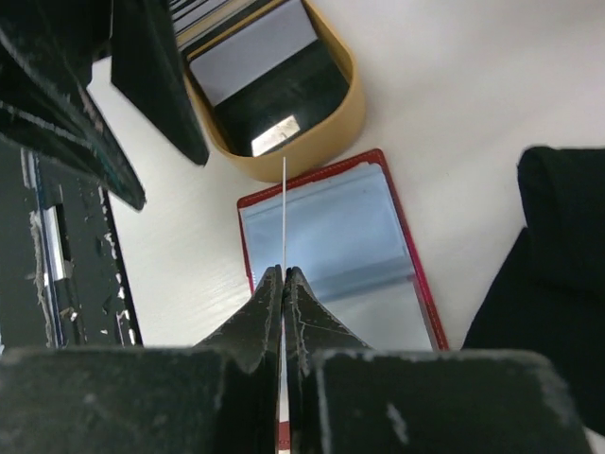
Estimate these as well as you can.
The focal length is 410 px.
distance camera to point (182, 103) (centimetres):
20.8
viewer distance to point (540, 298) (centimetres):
20.6
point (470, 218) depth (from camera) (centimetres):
23.7
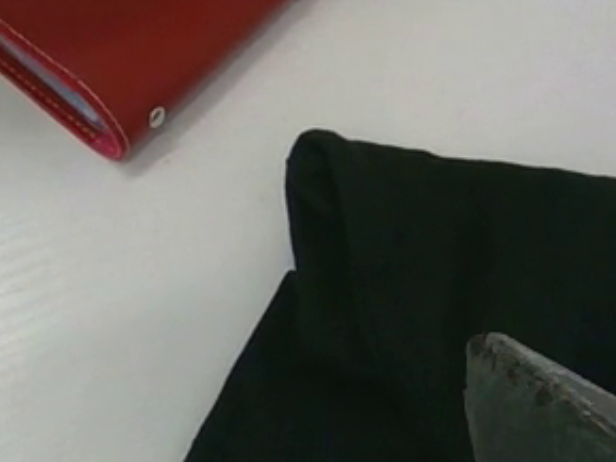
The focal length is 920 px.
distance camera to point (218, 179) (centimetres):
28.7
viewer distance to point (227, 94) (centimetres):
29.9
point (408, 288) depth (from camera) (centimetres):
26.1
